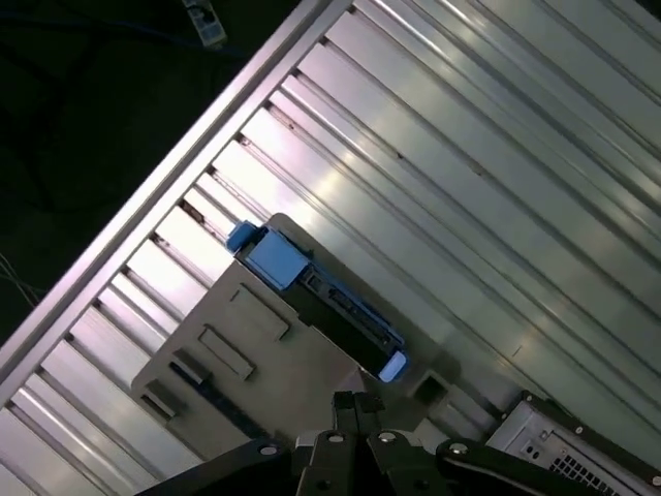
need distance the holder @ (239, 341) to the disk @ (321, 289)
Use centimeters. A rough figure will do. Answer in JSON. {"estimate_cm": 17}
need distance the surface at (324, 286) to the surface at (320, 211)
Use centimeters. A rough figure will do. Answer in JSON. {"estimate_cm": 17}
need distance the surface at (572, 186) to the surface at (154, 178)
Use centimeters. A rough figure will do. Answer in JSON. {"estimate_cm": 39}
